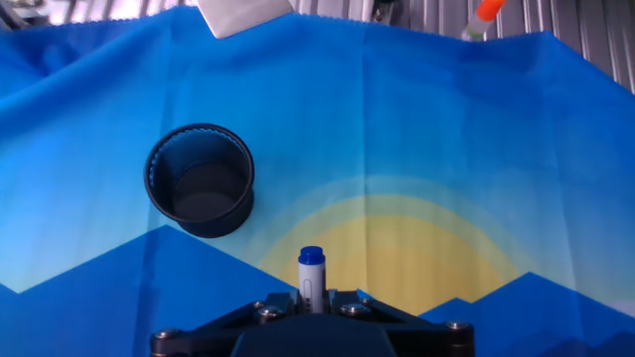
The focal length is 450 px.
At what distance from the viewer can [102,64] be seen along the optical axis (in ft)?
1.588

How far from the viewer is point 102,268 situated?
43.2cm

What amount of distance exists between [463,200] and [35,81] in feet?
1.574

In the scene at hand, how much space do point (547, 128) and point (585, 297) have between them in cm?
19.6

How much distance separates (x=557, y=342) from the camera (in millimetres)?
463

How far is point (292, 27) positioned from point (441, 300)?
0.351 metres

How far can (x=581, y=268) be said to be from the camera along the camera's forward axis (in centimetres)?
49.1

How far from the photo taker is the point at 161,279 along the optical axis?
43.5 centimetres

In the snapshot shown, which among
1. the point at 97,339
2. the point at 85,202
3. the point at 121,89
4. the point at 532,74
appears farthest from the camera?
the point at 532,74

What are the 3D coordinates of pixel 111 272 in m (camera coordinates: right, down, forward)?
(-0.200, 0.094, 0.432)

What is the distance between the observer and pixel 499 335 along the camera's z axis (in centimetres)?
45.8

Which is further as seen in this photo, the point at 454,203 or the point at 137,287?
the point at 454,203

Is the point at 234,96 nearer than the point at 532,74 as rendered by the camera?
Yes

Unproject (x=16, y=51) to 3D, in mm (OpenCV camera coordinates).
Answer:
(-308, -125, 454)

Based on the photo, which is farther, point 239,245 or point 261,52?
point 261,52

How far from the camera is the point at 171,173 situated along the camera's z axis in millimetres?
432

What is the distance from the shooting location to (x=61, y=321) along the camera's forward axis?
0.414 metres

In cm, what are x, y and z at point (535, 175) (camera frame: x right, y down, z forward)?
(24.7, 0.1, 51.8)

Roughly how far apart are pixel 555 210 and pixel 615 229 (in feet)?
0.239

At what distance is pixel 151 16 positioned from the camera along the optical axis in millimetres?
510

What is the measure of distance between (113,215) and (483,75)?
44.9 centimetres

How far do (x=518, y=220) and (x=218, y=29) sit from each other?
40.1cm

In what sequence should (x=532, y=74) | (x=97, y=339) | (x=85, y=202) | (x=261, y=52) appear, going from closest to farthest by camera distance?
1. (x=97, y=339)
2. (x=85, y=202)
3. (x=261, y=52)
4. (x=532, y=74)
